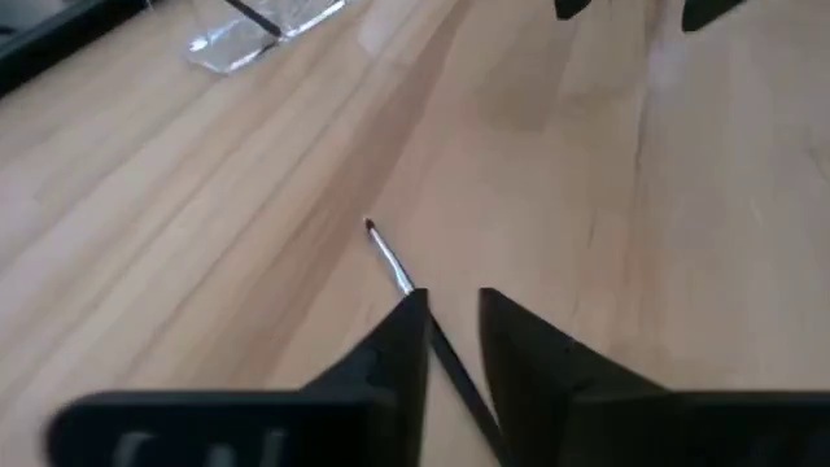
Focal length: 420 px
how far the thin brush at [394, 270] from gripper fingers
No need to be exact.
That's about 7 cm.
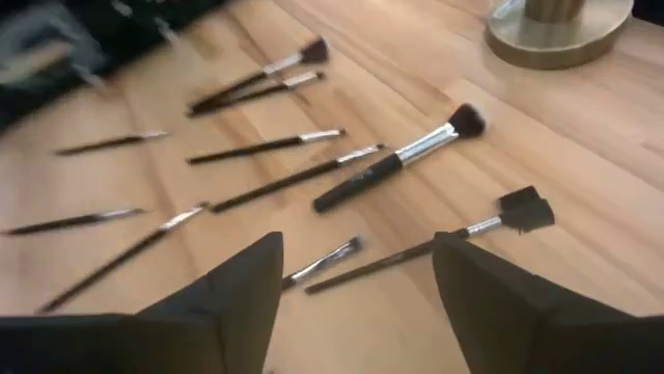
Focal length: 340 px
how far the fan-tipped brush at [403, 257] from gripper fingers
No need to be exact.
That's about 10 cm.
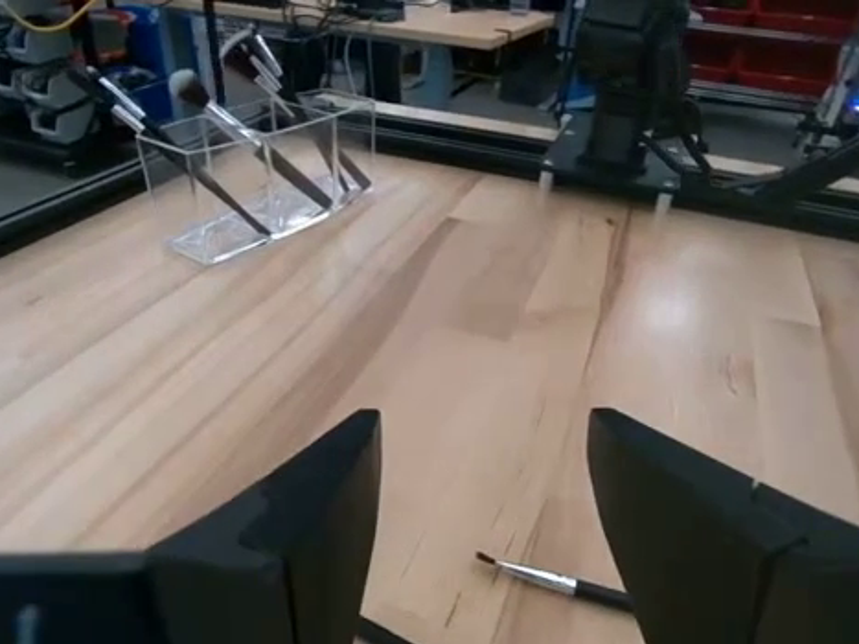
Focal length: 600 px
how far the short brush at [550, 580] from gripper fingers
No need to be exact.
That's about 14 cm.
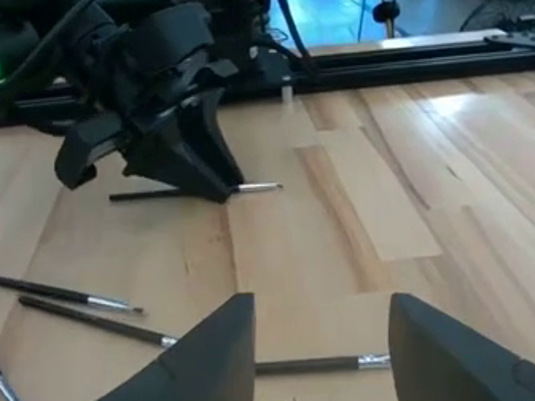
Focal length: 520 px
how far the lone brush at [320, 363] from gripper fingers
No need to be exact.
That's about 16 cm.
